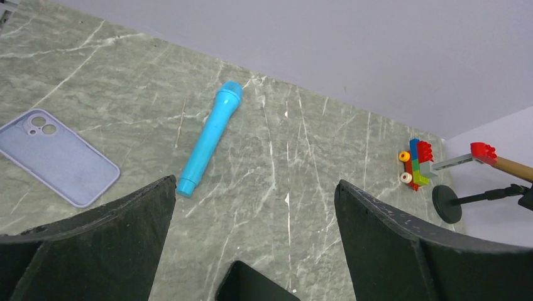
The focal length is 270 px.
Say the depth of the phone case located at <52, 153>. Give it in cm. 38.0 cm
Left/right offset of the phone case located at <52, 153> with respect to the end effector? Give it in cm. Left: 29.7 cm
the blue toy microphone located at <230, 92> less than 25 cm from the end effector fingertips
(yes/no) No
